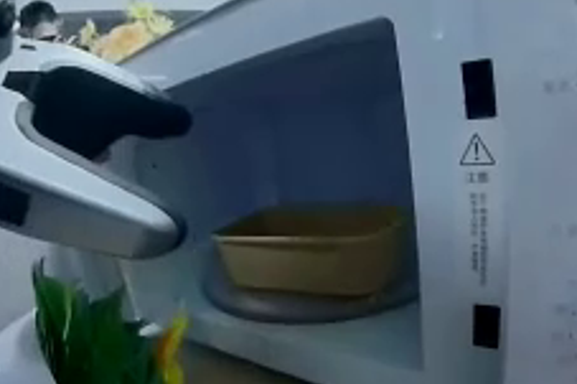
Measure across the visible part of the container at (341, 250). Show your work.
True span ~ 15.4 cm
Edges: (219, 251), (400, 251)
Span in the image = 400 - 219 = 181 px
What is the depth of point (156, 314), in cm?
35.9
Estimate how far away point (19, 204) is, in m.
0.12
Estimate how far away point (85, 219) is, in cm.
12.3
